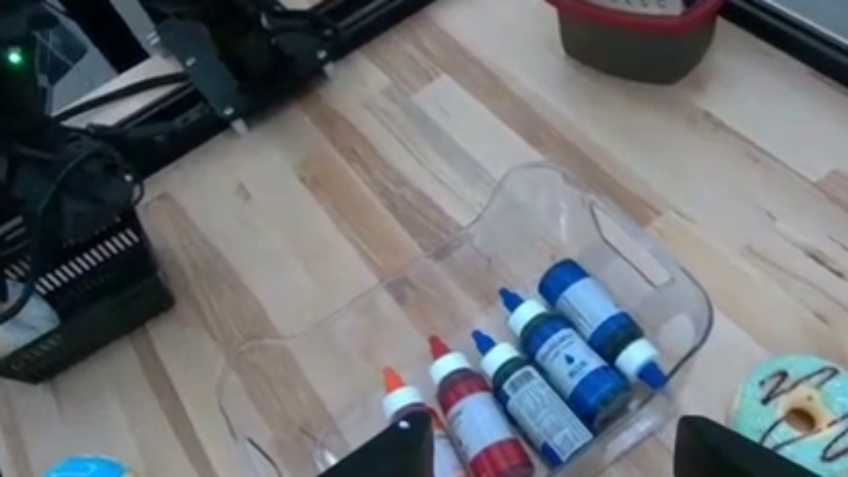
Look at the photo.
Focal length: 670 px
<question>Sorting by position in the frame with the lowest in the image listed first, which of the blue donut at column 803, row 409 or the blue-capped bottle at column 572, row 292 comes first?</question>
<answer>The blue donut</answer>
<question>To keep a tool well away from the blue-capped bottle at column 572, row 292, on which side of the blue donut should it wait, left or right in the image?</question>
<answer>Right</answer>
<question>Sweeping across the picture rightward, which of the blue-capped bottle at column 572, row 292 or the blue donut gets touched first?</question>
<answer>The blue-capped bottle</answer>
